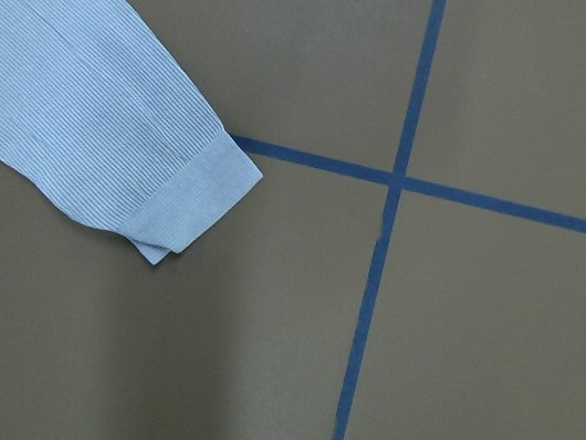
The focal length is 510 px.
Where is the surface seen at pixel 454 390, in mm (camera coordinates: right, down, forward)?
(121, 128, 383)

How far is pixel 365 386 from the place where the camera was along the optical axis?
38.2 centimetres

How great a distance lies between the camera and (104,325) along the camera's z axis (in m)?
0.377

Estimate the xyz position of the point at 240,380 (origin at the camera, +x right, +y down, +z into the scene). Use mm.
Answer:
(-38, 118, 380)

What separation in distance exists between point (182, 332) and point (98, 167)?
13.4 cm

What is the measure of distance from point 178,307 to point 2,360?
0.427 feet

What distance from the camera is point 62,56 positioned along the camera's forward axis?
371 mm

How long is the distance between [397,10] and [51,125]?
26.7cm

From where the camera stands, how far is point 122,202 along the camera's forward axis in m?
0.370

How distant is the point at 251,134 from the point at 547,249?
23.9 centimetres

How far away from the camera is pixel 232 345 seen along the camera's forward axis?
0.379 meters

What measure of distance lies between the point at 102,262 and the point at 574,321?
1.161ft

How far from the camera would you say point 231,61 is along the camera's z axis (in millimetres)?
373

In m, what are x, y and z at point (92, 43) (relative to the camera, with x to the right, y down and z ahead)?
(-0.145, -0.128, 0.371)

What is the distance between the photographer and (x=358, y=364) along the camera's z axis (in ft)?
1.251

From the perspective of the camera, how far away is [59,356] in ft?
1.238

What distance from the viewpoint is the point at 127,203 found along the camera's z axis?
37.0cm

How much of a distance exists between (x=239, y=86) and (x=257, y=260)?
0.421ft
